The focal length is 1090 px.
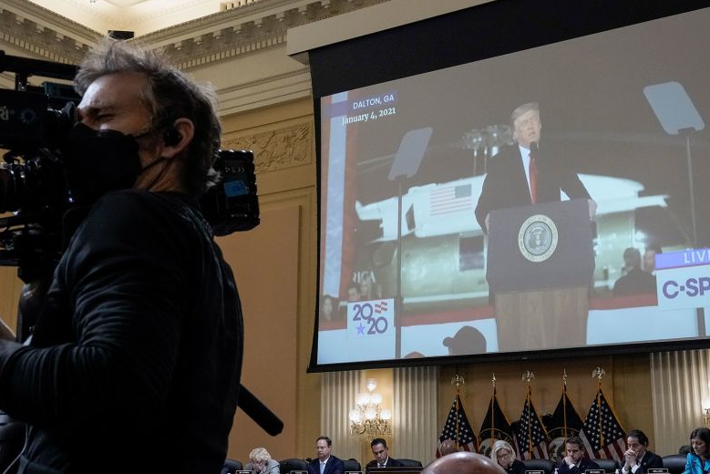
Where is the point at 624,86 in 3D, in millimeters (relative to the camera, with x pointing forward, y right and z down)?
(10113, 2497, -1399)

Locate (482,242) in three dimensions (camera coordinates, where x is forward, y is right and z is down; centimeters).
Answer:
(1057, 123, 5)

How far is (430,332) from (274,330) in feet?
7.52

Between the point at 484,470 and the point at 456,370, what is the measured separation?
958 cm

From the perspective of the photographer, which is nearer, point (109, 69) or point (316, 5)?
point (109, 69)

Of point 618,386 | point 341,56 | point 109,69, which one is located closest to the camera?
point 109,69

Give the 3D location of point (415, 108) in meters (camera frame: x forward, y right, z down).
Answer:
(11.33, 0.63, -1.35)

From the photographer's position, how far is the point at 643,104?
9.97 meters

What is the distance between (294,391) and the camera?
1203 cm

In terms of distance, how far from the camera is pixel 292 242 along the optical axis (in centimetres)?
1248

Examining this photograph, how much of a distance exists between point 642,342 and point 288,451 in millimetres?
4337

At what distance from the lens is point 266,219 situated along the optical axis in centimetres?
1298

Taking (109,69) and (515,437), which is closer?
(109,69)

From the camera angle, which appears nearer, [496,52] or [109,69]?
[109,69]

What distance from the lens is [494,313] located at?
1040cm

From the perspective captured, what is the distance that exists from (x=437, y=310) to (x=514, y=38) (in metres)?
2.83

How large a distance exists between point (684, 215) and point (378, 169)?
3249 millimetres

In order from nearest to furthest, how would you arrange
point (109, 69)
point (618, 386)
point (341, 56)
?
point (109, 69) < point (618, 386) < point (341, 56)

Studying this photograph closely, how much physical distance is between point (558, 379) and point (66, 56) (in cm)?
737

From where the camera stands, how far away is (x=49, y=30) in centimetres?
1316

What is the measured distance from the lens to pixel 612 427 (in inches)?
388

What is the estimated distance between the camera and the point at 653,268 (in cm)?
959

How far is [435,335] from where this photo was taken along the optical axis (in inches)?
423
